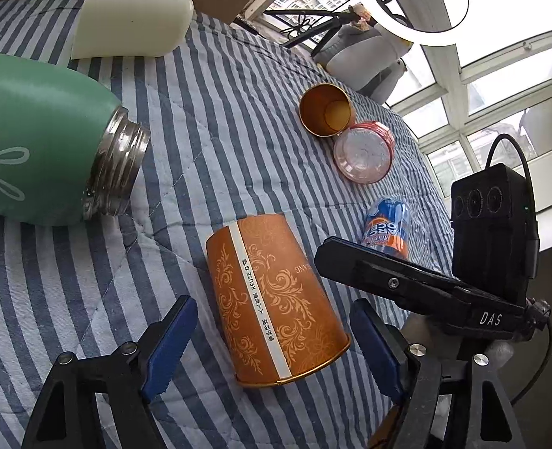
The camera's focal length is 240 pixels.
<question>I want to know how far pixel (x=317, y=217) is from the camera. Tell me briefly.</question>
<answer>Looks like 10.0 inches.</answer>
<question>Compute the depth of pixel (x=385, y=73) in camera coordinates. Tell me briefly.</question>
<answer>Around 23.3 inches.</answer>
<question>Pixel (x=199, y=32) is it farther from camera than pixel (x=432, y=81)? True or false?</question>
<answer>false</answer>
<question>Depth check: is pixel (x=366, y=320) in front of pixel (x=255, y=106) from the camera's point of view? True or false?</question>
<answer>true</answer>
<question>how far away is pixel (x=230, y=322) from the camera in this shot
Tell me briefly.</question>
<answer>It's 4.6 inches away.</answer>
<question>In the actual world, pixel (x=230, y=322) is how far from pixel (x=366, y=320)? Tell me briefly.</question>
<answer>About 2.7 inches apart.</answer>
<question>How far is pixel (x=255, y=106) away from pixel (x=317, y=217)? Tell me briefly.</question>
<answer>5.6 inches or so.</answer>
